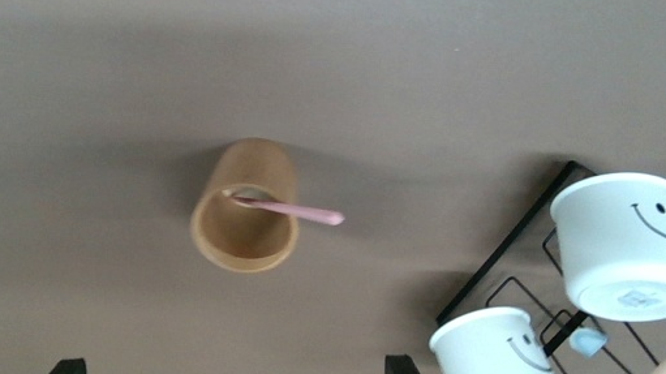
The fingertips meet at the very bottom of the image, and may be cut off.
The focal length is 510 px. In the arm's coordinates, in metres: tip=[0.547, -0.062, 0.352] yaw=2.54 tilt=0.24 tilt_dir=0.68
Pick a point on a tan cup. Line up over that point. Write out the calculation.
Tan cup: at (237, 237)
Going straight down, the gripper lands at: (281, 117)
Gap right in the image ~ -0.035 m
Gap up in the image ~ -0.090 m
Image right, in the arm's axes = (cos(yaw), sin(yaw)) = (cos(2.54), sin(2.54)) = (-0.824, 0.566)
Image up, in the arm's axes = (-sin(yaw), cos(yaw)) = (-0.566, -0.824)
Move = gap right * image right + gap up * image up = -0.035 * (-0.824, 0.566) + (-0.090) * (-0.566, -0.824) = (0.080, 0.054) m
Goal = tip + move = (0.547, -0.062) + (0.080, 0.054) = (0.627, -0.008) m
Distance to move = sqrt(0.080**2 + 0.054**2) = 0.097 m
Lined up already (within 0.02 m)? 0.097 >= 0.02, so no
